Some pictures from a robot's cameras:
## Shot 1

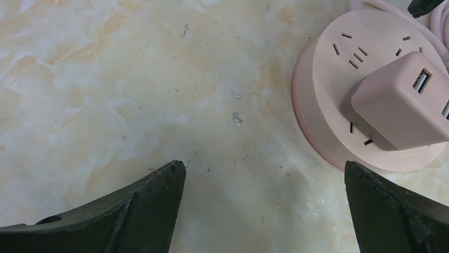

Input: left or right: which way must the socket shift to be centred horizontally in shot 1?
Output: left
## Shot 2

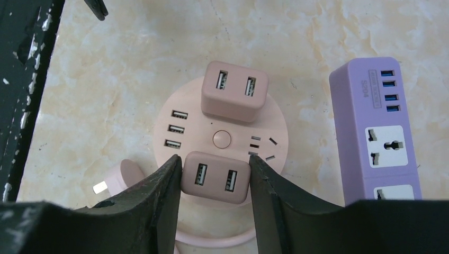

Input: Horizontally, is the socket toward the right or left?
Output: right
